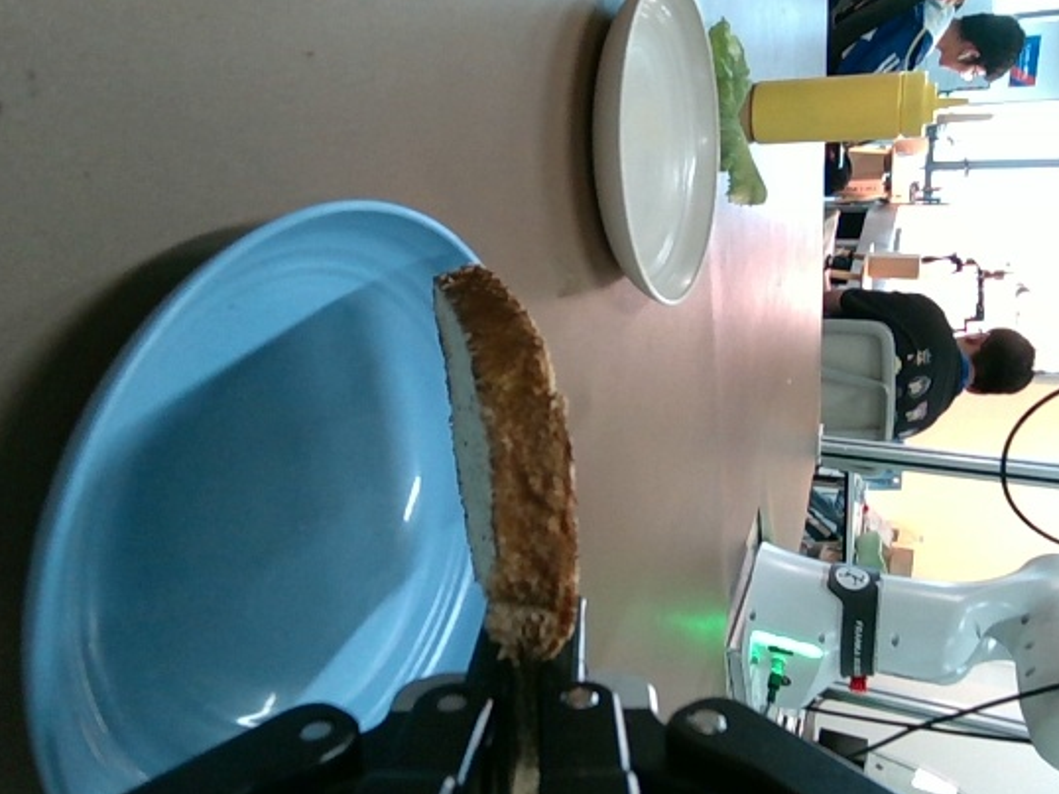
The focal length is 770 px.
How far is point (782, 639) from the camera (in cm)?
87.3
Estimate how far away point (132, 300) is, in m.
0.18
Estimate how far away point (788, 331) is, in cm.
113.0
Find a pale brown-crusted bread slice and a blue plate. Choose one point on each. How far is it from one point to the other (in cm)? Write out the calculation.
Pale brown-crusted bread slice: pixel (510, 438), depth ≈ 12.9 cm
Blue plate: pixel (252, 552), depth ≈ 21.4 cm
Gap in the image plane ≈ 9.1 cm
Depth gap = 21.4 - 12.9 = 8.5 cm
Distance = √(gap in the image plane² + depth gap²) = √(9.1² + 8.5²) = 12.5 cm
